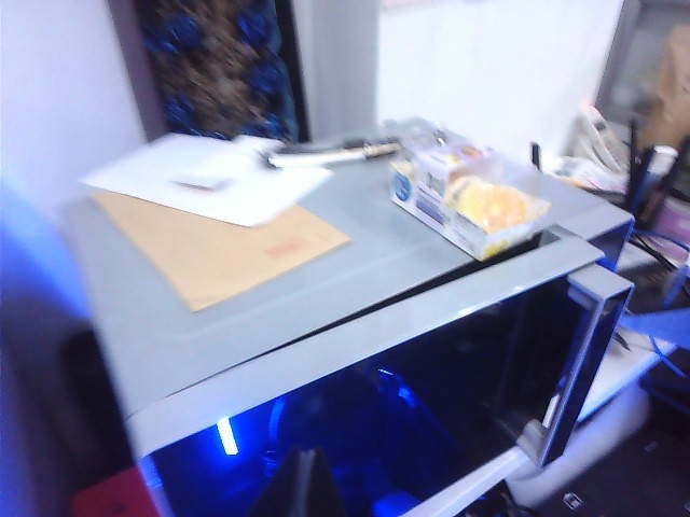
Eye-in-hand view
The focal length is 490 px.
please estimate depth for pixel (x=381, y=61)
71.8 cm.

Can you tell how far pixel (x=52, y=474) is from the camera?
70.4 cm.

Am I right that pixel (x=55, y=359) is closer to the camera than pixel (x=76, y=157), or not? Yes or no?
No.

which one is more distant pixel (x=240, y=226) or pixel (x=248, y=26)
Pixel (x=248, y=26).

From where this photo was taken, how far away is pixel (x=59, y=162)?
72.4 cm.

